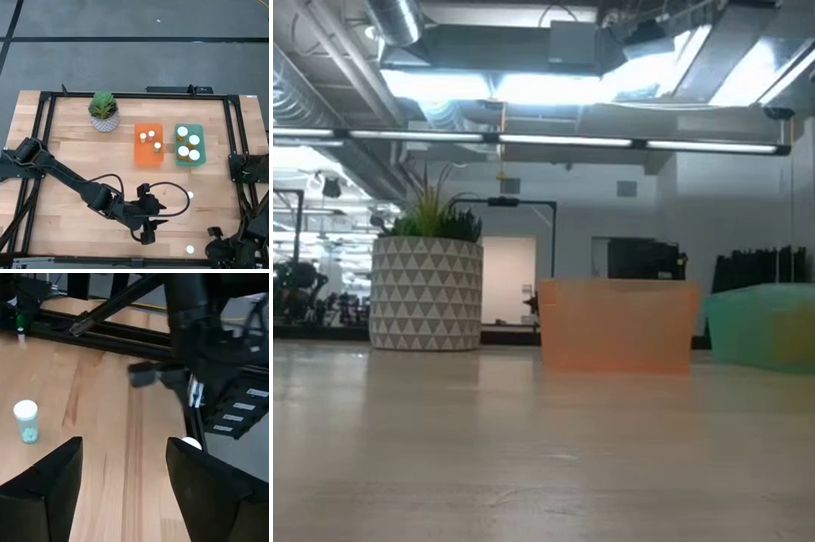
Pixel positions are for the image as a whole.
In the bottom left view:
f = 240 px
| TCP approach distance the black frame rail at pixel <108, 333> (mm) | 421 |
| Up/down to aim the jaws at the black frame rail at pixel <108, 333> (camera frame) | up |
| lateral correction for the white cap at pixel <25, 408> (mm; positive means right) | -100 |
